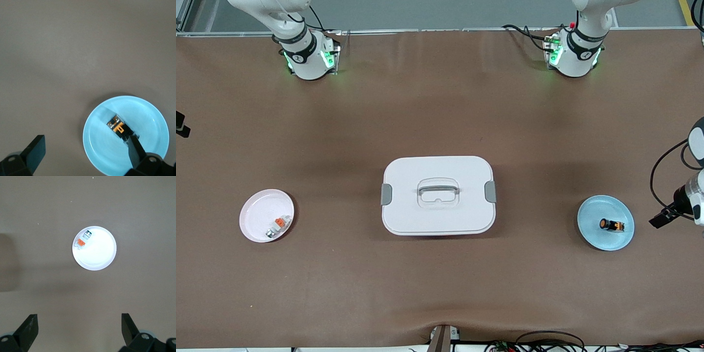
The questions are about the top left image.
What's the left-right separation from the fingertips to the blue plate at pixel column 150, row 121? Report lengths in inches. right: 5.1 in
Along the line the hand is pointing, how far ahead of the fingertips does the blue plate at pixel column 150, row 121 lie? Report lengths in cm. 14.6 cm
